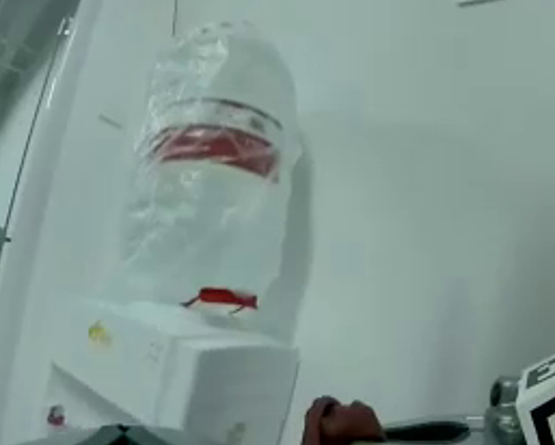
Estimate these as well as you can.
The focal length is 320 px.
Given the dispenser at (188, 363) and the surface at (240, 238), the farther one from the lens is the surface at (240, 238).
In camera coordinates, the surface at (279, 214) has a depth of 50.1 centimetres.
The distance from the dispenser at (188, 363) to the cloth at (340, 428) is 14.5 centimetres.
The real-world distance between the surface at (258, 61) and the surface at (191, 100) is approximately 12.1 centimetres.
The estimated depth of the cloth at (340, 428) from the camera is 23.0 centimetres.
